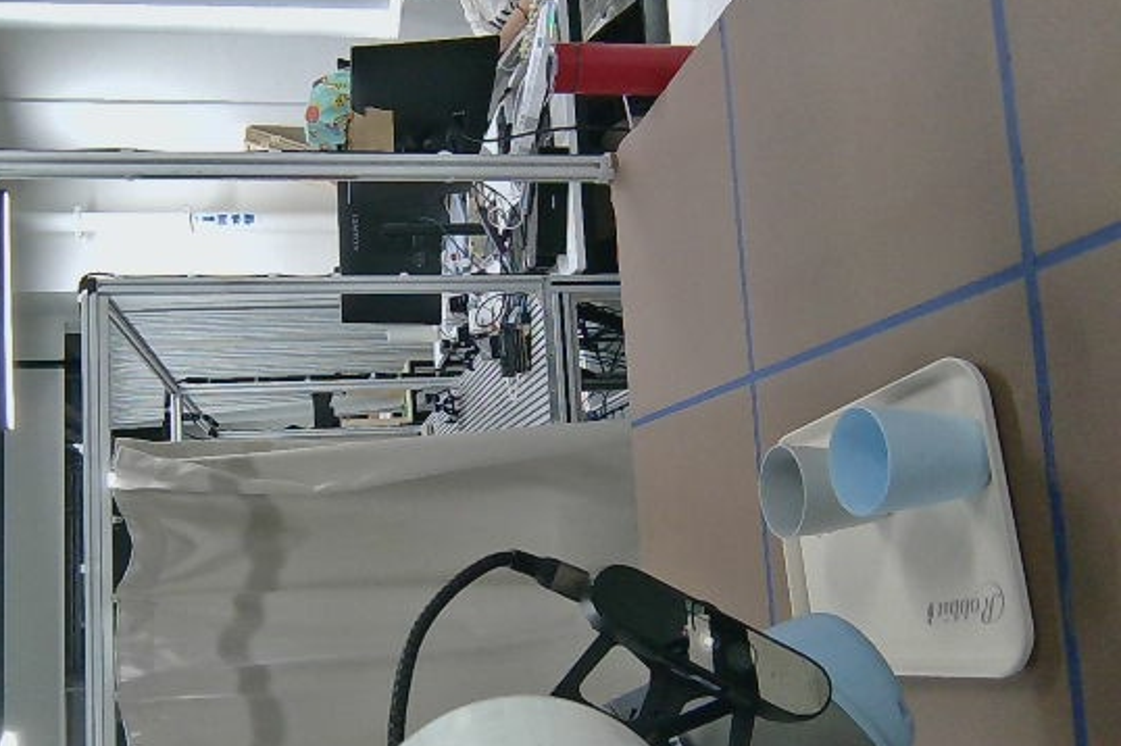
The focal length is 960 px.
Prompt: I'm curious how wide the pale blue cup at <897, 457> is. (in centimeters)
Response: 6.8 centimeters

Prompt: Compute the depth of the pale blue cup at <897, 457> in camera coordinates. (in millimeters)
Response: 633 millimeters

